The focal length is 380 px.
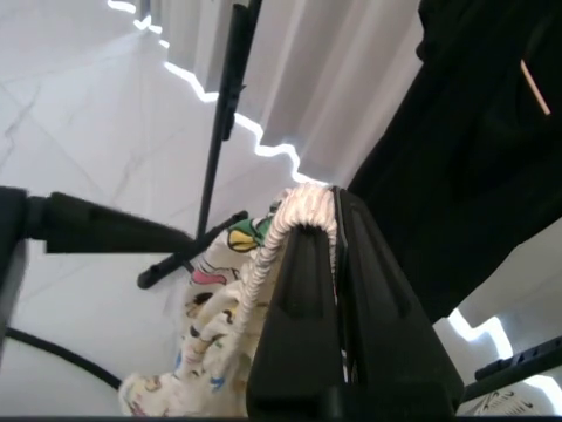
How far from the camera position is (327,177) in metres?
1.448

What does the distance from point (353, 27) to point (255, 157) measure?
0.580m

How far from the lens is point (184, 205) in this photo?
126.1 cm

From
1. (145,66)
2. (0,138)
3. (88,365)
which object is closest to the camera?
(88,365)

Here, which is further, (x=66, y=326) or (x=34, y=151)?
(x=34, y=151)

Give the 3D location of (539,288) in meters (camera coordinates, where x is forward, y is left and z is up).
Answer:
(1.090, -0.765, -0.231)

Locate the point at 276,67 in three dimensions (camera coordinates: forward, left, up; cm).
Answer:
(135.4, 1.3, 50.9)

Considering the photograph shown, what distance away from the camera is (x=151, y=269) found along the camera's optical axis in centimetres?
107.4

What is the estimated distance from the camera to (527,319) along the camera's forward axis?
1167 mm

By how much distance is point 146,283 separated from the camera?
1.057 m

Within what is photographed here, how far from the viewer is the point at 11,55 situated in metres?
1.463

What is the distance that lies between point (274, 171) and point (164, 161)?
397 mm

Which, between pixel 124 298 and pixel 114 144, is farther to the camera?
pixel 114 144

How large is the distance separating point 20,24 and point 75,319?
130.7 cm

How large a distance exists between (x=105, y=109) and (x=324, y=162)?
0.830 meters

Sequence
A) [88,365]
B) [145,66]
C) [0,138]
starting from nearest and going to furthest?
[88,365] → [0,138] → [145,66]

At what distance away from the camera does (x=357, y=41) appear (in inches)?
43.96

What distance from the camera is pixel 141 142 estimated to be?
1.372 metres

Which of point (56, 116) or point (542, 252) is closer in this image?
point (542, 252)

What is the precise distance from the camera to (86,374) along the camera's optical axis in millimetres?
905

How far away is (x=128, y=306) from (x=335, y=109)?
0.878 m

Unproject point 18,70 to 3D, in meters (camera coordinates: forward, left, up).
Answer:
(1.430, 0.964, 0.514)

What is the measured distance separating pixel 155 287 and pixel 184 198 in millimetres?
328
